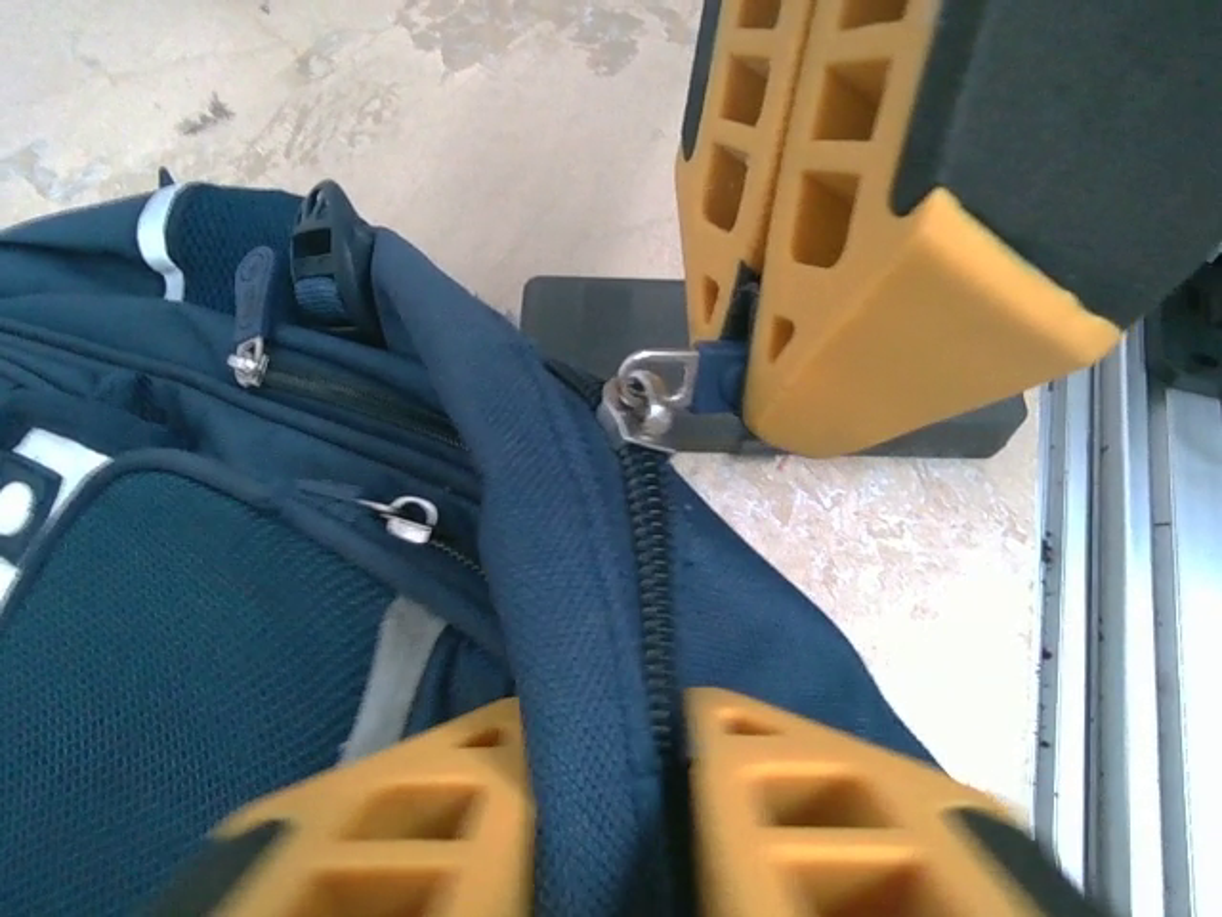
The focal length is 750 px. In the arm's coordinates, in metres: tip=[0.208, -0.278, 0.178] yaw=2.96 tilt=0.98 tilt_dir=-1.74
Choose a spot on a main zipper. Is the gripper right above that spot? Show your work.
Main zipper: at (653, 589)
Where the gripper would land: (609, 725)
Gap right in the picture ≈ 0.006 m
Gap up in the picture ≈ 0.013 m
Picture right, in the arm's axes = (cos(yaw), sin(yaw)) = (cos(2.96), sin(2.96)) = (-0.984, 0.181)
Picture up, in the arm's axes = (-sin(yaw), cos(yaw)) = (-0.181, -0.984)
Move = gap right · picture right + gap up · picture up = 0.006 · (-0.984, 0.181) + 0.013 · (-0.181, -0.984) = (-0.008, -0.012) m
New position = tip + move = (0.208, -0.278) + (-0.008, -0.012) = (0.200, -0.290) m
Length of the move = √((-0.008)² + (-0.012)²) = 0.014 m
Lined up (within 0.02 m)? 0.014 < 0.02, so yes
